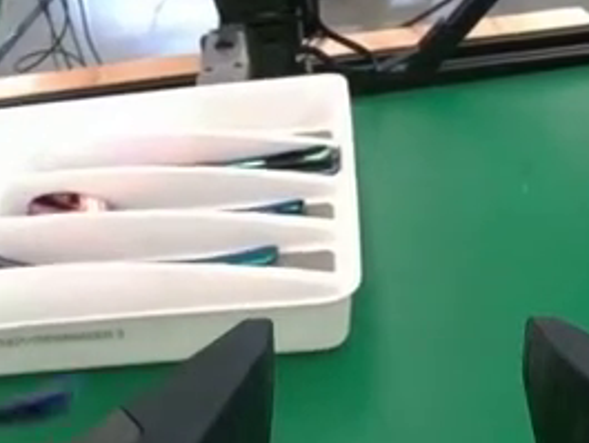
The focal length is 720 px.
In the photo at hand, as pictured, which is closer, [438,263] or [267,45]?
[438,263]

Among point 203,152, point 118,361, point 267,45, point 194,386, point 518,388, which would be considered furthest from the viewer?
point 267,45

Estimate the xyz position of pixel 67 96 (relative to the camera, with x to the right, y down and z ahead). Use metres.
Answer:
(-0.248, -0.137, 0.814)

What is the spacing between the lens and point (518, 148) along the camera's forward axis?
59.0cm

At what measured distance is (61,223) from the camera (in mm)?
507

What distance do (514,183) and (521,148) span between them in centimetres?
5.7

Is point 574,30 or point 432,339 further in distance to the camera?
point 574,30

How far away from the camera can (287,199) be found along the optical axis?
543 millimetres

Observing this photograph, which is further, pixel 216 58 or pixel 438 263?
pixel 216 58

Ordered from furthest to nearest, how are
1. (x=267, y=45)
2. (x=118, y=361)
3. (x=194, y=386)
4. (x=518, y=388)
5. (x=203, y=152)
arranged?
(x=267, y=45) > (x=203, y=152) > (x=118, y=361) > (x=518, y=388) > (x=194, y=386)

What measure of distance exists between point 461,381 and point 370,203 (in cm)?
19.3

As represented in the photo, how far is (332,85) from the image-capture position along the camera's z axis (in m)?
0.625

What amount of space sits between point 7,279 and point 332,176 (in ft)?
0.769

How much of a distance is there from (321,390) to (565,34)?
0.514 m

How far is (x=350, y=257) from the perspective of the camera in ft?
1.421

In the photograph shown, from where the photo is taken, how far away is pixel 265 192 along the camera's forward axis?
546mm

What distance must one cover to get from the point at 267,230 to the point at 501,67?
13.39 inches

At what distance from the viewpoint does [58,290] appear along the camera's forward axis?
454mm

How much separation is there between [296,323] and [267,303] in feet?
0.068

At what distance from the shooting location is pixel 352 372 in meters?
0.411

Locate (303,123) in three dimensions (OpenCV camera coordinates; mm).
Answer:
(9, -85, 633)

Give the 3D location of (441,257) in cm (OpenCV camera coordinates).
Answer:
(10.1, 2.4, 48.6)

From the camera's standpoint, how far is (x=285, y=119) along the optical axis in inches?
24.96
